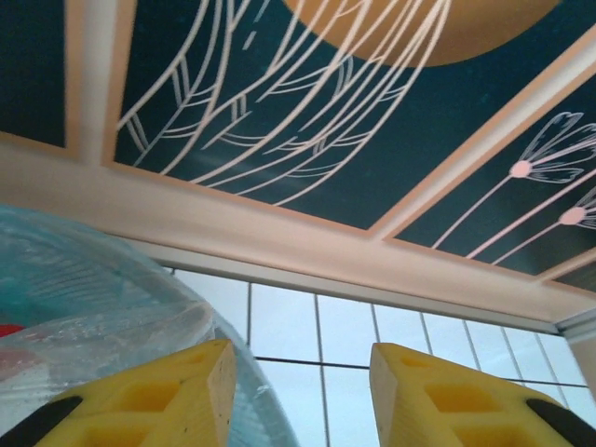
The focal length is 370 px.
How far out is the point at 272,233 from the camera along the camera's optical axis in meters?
0.479

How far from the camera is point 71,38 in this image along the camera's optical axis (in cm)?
26.5

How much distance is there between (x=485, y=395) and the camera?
0.218ft

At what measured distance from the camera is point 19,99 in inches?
11.91

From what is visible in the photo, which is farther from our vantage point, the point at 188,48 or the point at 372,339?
the point at 372,339

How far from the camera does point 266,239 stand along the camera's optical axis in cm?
49.1

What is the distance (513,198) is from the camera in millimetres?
443

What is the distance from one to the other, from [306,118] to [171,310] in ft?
0.789

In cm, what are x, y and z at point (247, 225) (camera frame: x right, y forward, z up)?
(-6.1, 46.3, 0.0)

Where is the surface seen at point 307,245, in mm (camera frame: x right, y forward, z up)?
(16, 505, -27)

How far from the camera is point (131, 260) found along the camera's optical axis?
143 mm

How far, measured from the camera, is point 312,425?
42.6 cm

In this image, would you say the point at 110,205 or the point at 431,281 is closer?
the point at 110,205

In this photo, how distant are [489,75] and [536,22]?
0.151 feet

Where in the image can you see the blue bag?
(84, 279)

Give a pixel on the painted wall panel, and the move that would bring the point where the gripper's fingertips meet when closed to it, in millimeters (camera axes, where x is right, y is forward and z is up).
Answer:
(278, 102), offset (-16, 224, 140)

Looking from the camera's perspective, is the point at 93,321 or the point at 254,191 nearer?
the point at 93,321

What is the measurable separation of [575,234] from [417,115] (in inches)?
13.98

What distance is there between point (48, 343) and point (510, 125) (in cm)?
39.1
